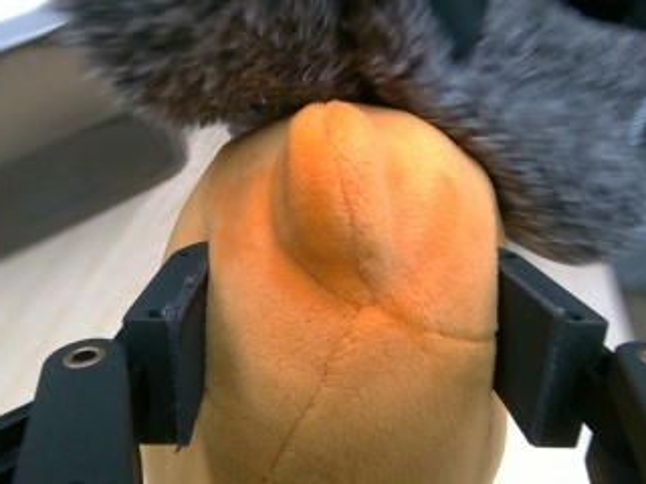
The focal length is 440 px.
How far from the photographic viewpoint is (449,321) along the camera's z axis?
0.075 metres

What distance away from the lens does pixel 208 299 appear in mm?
82

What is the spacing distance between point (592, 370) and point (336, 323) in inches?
1.60

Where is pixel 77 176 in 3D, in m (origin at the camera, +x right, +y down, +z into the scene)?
(-0.169, -0.045, 0.293)

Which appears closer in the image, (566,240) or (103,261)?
(566,240)

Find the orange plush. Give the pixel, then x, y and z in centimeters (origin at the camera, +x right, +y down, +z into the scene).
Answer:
(348, 303), at (0.4, 1.0, 7.3)

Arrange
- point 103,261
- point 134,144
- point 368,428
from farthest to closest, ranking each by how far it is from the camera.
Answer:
point 134,144 > point 103,261 > point 368,428

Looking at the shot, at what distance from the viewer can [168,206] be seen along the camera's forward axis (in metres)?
0.291

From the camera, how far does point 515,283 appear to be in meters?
0.080

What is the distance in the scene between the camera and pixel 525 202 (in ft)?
0.339

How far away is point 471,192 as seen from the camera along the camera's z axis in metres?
0.081

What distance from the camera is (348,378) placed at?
2.77 inches

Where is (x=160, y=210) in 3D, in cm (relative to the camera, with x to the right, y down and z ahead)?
(-10.9, -2.1, 28.9)

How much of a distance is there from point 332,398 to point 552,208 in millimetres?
75

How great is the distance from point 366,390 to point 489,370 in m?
0.026

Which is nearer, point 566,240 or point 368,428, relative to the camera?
point 368,428

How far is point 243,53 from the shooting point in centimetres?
8.6
